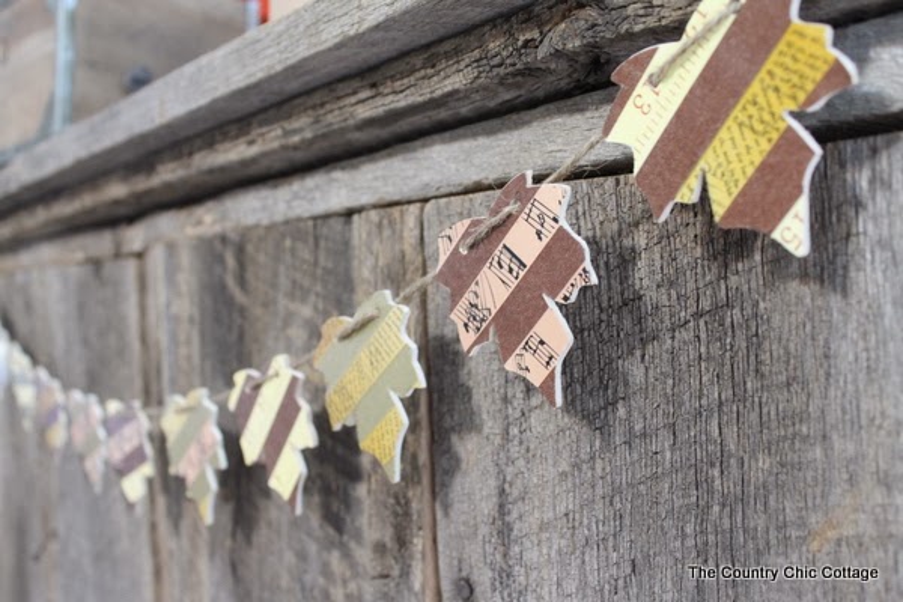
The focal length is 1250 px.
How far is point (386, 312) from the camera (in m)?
0.559
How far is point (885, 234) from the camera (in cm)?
42.2
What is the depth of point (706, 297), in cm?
46.6
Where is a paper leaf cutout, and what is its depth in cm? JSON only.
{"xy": [518, 283], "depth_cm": 49.4}
